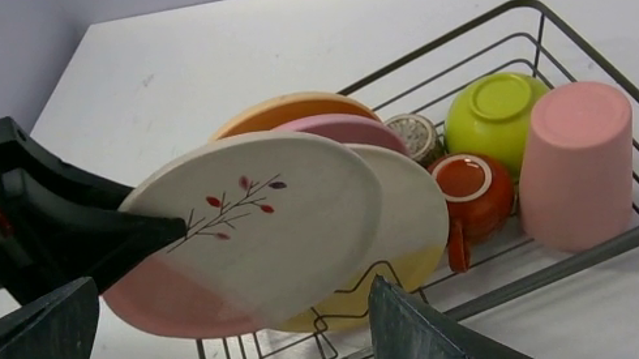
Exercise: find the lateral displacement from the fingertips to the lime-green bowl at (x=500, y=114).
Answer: 23.0 cm to the right
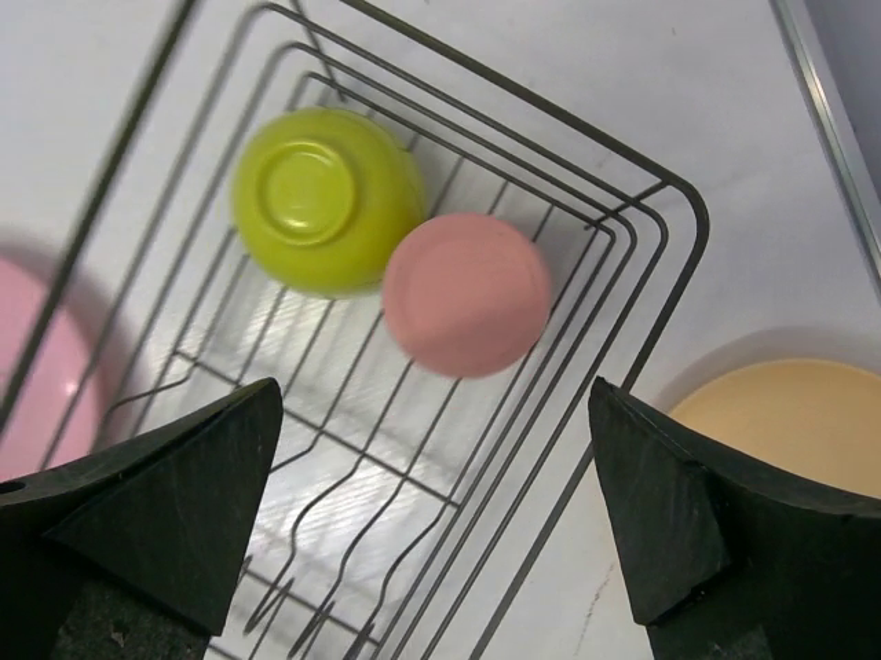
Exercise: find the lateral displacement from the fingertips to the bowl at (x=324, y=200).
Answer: 5.9 cm to the left
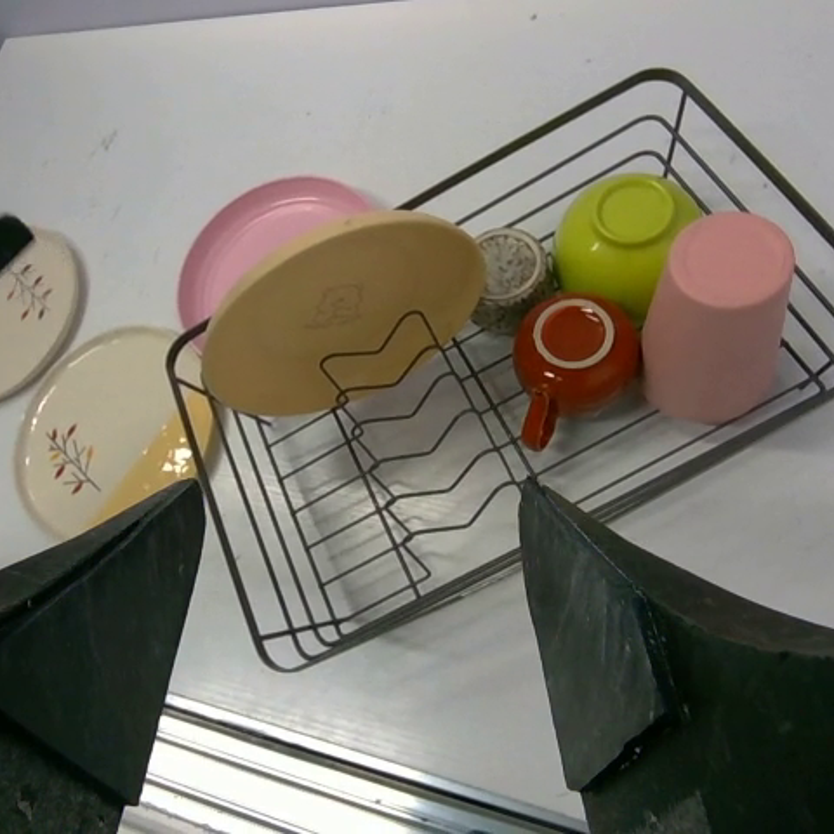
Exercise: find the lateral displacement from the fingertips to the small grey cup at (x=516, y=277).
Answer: 9.9 cm to the right
